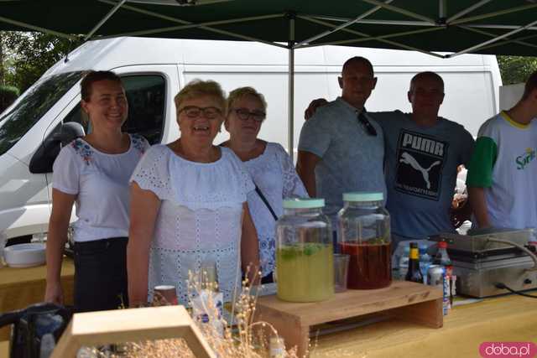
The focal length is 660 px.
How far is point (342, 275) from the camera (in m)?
1.997
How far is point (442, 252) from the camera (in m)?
2.371
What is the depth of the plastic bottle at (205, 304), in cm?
168.0
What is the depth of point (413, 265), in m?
2.242
